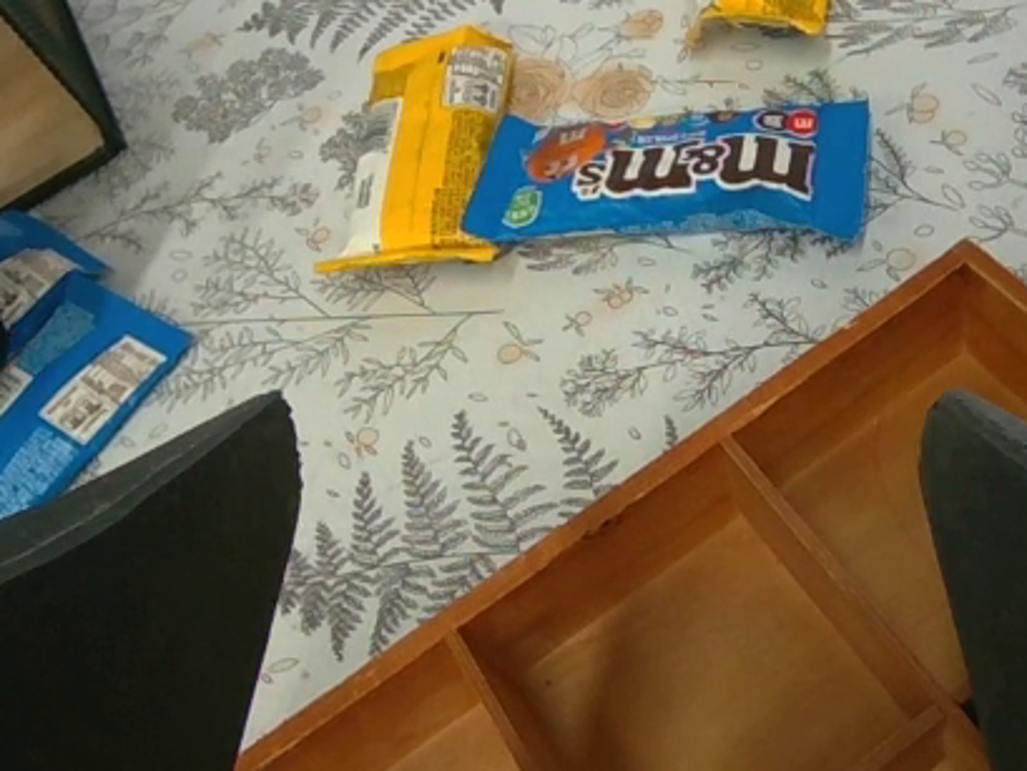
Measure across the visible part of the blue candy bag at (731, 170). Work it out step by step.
Physical size ≈ 13.8 cm
Endpoints: (483, 170), (867, 170)
Size in pixels = 867 - 483 = 384 px
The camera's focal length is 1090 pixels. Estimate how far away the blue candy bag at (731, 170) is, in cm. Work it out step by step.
Depth = focal length × physical size / size in pixels = 1090 × 13.8 / 384 = 39.2 cm
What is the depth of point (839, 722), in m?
0.276
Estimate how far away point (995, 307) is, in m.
0.293
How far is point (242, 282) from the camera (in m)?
0.428
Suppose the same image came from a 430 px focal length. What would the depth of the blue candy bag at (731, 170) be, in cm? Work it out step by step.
Depth = focal length × physical size / size in pixels = 430 × 13.8 / 384 = 15.5 cm
